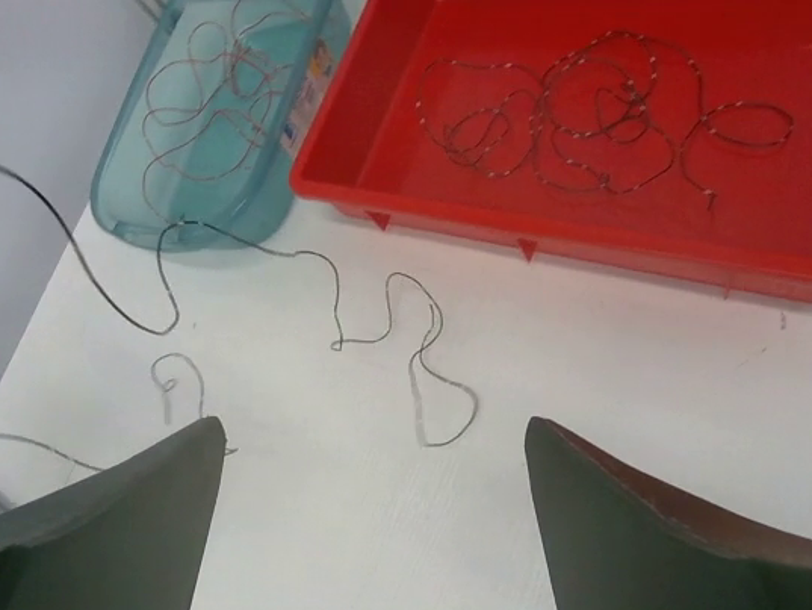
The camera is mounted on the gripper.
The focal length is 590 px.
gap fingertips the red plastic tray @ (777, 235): 40 centimeters
